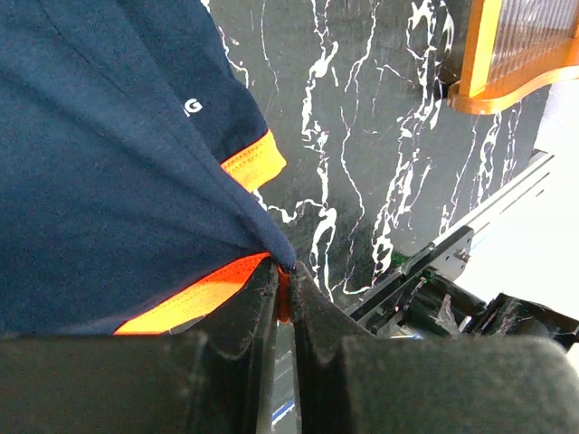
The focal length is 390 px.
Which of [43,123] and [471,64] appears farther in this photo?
[471,64]

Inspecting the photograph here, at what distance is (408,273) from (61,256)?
30.8 cm

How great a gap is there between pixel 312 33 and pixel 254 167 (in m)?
0.074

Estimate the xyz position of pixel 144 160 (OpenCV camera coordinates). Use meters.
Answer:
(-0.053, -0.021, 0.142)

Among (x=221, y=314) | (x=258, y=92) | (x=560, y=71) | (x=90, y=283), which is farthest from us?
(x=560, y=71)

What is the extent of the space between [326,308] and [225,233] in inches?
3.17

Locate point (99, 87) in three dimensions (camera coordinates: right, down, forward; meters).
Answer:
(-0.062, -0.042, 0.127)

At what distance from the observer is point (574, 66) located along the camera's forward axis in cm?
29.0

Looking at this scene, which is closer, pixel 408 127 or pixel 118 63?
pixel 118 63

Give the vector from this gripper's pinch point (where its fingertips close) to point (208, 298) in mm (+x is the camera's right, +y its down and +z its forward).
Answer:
(-33, 17, 23)

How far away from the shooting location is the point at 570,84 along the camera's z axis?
44.7 cm

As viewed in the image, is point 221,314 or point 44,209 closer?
point 221,314

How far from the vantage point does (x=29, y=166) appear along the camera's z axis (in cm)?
12.5

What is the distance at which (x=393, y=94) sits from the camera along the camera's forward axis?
0.819 feet

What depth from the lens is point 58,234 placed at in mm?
137

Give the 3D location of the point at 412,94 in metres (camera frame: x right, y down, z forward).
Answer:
(0.082, -0.082, 0.262)

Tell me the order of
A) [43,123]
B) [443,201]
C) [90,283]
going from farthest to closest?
[443,201] → [90,283] → [43,123]

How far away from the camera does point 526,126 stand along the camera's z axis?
1.375 ft

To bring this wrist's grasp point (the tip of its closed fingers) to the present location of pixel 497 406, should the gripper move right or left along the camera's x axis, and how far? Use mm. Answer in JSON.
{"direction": "right", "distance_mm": 19}

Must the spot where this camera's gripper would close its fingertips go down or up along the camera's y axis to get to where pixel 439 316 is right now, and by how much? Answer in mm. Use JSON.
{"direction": "down", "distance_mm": 71}

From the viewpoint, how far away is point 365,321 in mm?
346

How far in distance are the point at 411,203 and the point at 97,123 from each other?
256 mm

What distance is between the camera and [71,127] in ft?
0.419

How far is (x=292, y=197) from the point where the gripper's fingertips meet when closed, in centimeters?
8.5

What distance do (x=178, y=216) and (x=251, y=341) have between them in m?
0.094

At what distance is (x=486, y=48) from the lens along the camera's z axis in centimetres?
25.4

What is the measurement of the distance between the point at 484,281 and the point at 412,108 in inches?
15.48
